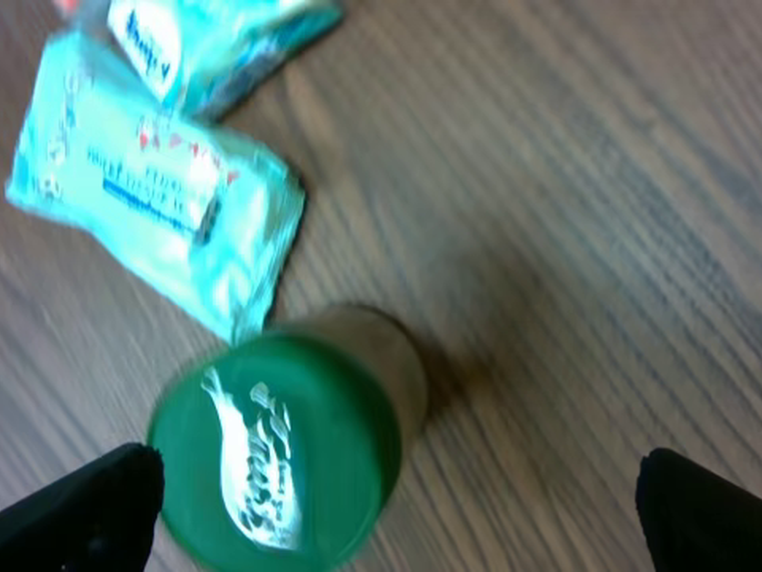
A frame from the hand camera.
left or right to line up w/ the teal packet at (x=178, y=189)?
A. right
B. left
B

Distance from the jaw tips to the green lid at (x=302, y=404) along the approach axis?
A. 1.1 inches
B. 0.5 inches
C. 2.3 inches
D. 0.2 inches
A

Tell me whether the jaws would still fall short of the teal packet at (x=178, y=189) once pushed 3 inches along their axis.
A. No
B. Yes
B

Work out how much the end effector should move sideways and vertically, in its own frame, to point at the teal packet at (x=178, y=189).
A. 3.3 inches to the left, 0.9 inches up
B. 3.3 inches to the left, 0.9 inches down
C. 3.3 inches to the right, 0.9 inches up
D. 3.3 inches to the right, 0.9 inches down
A

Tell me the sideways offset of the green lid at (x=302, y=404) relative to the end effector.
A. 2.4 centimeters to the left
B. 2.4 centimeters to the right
A

